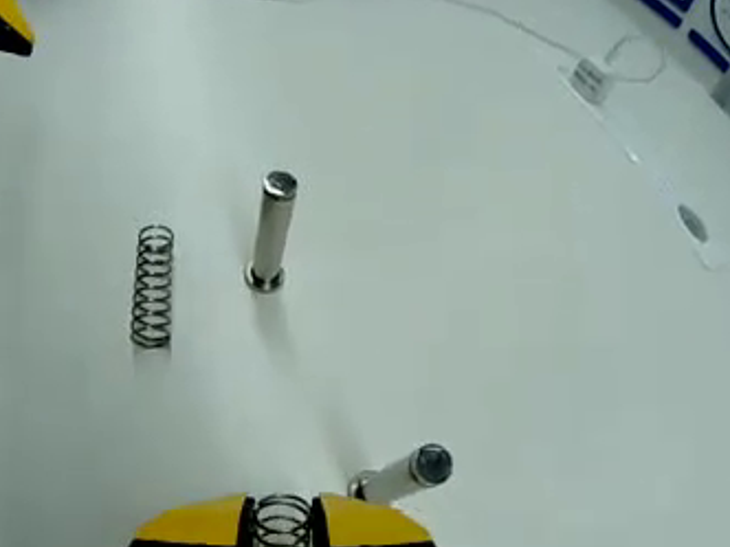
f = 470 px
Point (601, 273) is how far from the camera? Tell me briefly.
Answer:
That's 0.263 m.
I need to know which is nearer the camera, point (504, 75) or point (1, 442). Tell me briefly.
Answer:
Point (1, 442), I think.
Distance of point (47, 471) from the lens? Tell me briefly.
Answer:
It's 0.125 m away.
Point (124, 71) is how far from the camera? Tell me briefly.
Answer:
Estimated at 0.256 m.
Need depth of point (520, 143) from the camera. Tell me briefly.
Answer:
About 0.317 m.
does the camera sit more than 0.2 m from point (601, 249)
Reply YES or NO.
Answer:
YES
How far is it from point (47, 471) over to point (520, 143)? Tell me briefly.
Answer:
roughly 0.339 m
